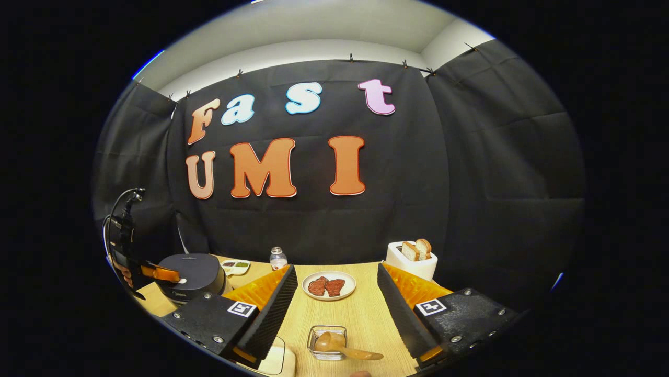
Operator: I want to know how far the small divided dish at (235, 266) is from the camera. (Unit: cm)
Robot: Around 62.2 centimeters
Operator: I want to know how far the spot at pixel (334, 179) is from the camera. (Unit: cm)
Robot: Around 76.2 centimeters
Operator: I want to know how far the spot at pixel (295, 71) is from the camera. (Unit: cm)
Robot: Around 72.4 centimeters
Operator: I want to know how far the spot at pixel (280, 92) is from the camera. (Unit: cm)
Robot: Around 72.6 centimeters
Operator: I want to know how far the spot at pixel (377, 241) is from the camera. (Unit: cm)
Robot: Around 78.3 centimeters
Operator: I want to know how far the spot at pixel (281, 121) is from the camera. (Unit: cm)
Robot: Around 73.0 centimeters
